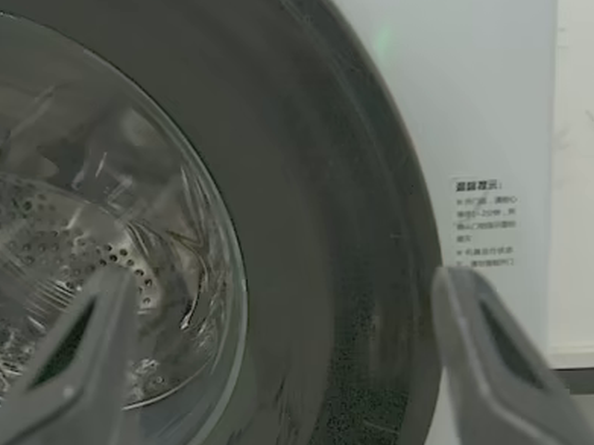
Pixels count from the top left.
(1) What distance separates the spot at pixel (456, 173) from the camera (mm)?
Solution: 374 millimetres
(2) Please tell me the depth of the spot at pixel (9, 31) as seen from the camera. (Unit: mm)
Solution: 374 millimetres
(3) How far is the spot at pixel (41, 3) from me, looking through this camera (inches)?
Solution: 13 inches
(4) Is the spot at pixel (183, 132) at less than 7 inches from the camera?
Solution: nope
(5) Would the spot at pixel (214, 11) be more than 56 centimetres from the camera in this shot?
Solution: nope
